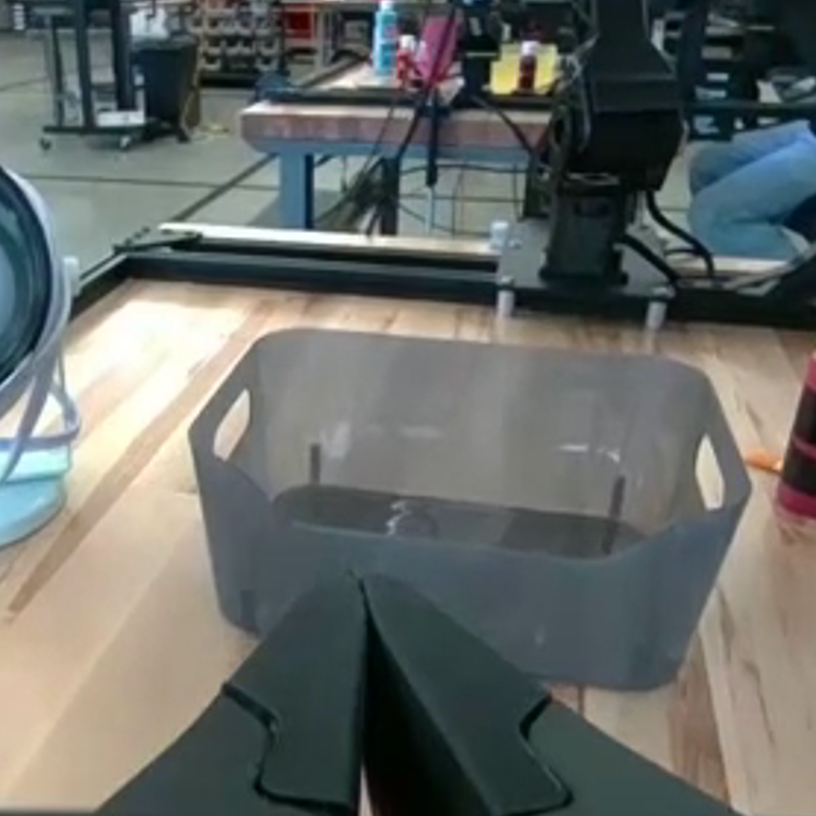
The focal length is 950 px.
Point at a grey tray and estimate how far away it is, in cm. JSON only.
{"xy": [474, 506], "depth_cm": 46.4}
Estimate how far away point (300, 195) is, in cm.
171.7
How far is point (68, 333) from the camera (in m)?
0.709
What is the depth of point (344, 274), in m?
0.797
